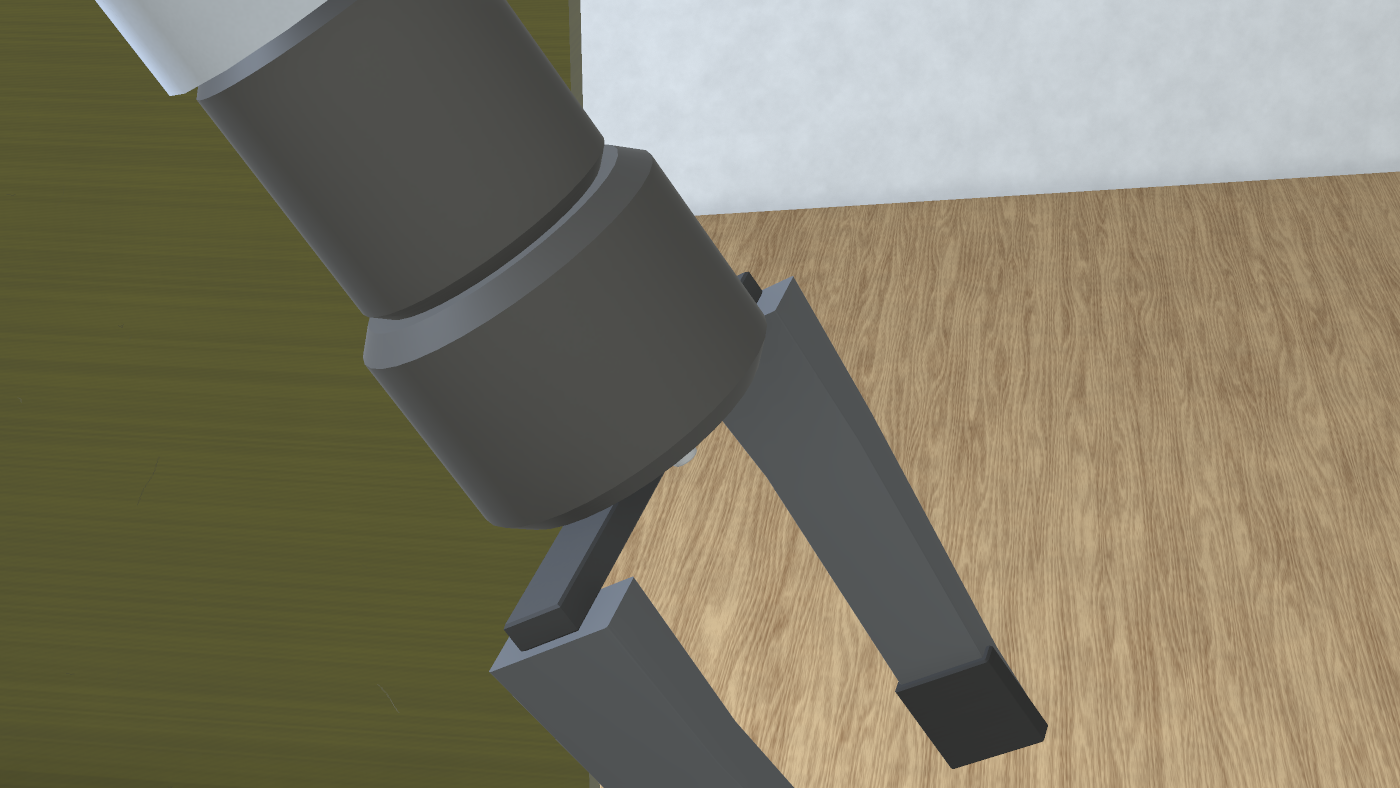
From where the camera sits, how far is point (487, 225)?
37.8cm

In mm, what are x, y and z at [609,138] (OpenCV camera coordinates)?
(-148, -417, 3720)

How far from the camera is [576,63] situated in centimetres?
75.2

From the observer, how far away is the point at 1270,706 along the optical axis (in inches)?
89.87

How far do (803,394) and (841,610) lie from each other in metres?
2.039

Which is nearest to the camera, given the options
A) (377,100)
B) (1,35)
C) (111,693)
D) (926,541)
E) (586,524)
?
(377,100)

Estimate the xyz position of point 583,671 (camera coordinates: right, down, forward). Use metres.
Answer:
(-0.019, 0.046, 0.378)

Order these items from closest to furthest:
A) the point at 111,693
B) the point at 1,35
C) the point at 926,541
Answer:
the point at 926,541 → the point at 1,35 → the point at 111,693

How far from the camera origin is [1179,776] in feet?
7.091

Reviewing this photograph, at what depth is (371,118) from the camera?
1.216 feet

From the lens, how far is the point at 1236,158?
12.946 feet

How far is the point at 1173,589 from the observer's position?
2522 millimetres

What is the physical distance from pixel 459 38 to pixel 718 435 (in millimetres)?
2559

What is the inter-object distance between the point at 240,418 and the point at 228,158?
95 millimetres

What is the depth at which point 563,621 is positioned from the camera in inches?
14.78

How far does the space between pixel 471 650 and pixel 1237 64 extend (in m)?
3.278

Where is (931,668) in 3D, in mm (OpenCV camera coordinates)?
(49, 58, 479)

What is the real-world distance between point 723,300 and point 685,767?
0.081 meters

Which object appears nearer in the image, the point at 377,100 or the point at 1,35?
the point at 377,100

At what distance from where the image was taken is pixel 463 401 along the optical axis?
387 millimetres

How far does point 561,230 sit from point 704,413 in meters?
0.040

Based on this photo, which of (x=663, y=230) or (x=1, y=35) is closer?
(x=663, y=230)
